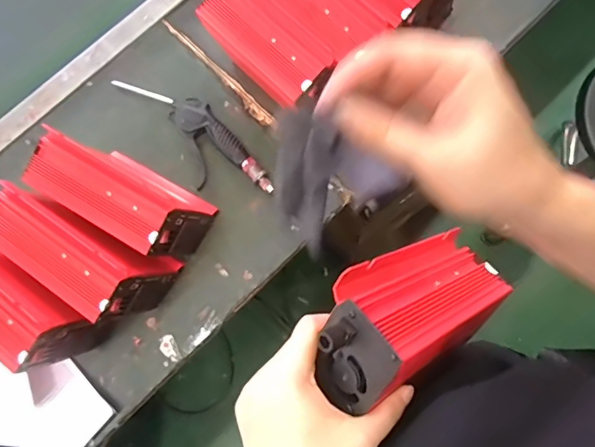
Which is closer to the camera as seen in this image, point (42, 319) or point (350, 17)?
point (42, 319)

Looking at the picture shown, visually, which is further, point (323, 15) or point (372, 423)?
point (323, 15)

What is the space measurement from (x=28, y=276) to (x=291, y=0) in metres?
0.420

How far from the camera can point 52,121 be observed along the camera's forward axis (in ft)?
2.152

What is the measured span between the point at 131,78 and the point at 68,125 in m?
0.108

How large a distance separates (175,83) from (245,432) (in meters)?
0.500

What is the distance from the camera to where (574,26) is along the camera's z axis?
152.7cm

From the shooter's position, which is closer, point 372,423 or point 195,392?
point 372,423

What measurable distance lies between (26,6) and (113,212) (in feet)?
2.507

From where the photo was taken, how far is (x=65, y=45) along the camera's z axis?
106.8 centimetres

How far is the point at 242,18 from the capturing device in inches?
21.59

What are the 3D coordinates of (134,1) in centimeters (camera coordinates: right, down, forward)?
(-38.3, -52.2, 113.2)

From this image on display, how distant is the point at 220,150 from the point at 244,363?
81.8 cm

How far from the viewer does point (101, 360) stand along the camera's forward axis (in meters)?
0.607

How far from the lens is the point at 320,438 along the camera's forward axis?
31.4 cm

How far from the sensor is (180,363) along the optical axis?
0.607m

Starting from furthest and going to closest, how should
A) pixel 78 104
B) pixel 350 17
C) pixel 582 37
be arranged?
pixel 582 37, pixel 78 104, pixel 350 17

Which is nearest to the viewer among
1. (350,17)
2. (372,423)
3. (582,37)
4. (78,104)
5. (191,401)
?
(372,423)

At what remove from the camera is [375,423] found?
1.058ft

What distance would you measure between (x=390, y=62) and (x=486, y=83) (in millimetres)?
45

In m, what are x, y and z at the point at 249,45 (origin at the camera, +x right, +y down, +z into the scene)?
(-0.054, -0.201, 0.543)

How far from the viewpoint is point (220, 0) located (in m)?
0.553

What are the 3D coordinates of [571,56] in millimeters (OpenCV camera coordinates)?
(891, -544, 1565)
